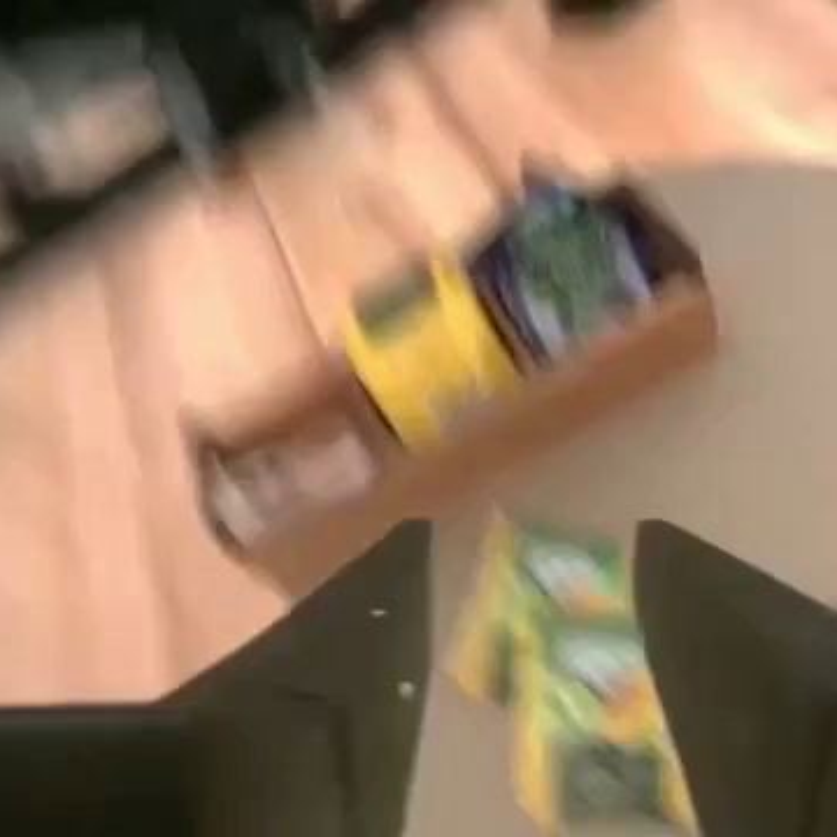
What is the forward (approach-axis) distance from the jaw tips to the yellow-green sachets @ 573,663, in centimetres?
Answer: about 15.4 cm
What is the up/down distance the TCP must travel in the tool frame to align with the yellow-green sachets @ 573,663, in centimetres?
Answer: 14.1 cm down
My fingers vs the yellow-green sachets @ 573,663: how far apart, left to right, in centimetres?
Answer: 3.0 cm to the right
